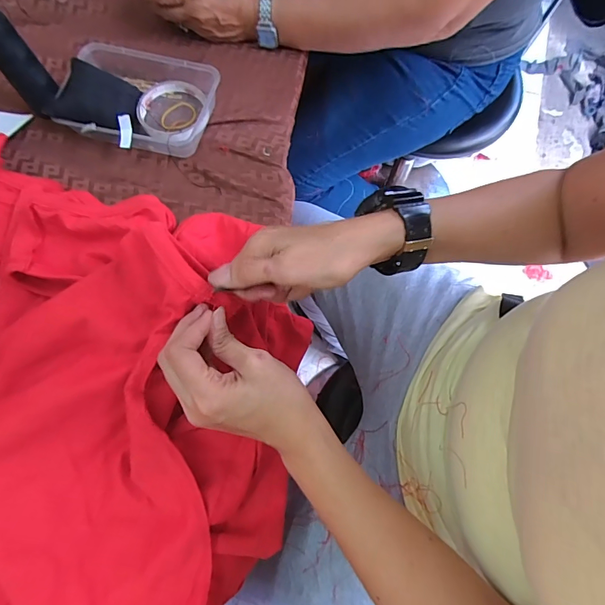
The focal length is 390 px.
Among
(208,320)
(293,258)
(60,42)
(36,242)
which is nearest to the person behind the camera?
(293,258)

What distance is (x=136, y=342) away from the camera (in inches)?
12.69

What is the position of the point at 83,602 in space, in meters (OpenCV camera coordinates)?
(-0.167, 0.229, 0.295)

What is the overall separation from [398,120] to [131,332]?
0.528m

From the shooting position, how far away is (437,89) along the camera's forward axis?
23.64 inches

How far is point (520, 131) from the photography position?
124.0 centimetres

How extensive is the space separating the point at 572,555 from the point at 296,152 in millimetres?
632

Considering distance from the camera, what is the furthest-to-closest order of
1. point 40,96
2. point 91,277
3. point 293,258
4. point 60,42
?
point 60,42 > point 40,96 > point 91,277 > point 293,258

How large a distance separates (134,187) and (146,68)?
165 mm

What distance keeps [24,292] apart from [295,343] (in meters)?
0.275

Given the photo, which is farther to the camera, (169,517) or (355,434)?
(355,434)

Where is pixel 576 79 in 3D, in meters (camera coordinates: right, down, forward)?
(0.919, -0.748, 1.296)

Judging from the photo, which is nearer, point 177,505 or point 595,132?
point 177,505

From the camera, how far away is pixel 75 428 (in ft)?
1.040

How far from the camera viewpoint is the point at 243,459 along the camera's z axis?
0.357 meters

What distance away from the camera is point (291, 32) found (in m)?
0.492

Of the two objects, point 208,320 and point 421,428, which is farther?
point 421,428

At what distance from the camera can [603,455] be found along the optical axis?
20.4cm

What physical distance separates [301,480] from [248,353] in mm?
104

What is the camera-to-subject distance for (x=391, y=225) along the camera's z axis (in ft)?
0.929

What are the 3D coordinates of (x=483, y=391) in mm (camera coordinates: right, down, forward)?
(154, 76, 328)

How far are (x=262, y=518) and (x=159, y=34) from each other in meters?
0.608

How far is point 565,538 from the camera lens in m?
0.208
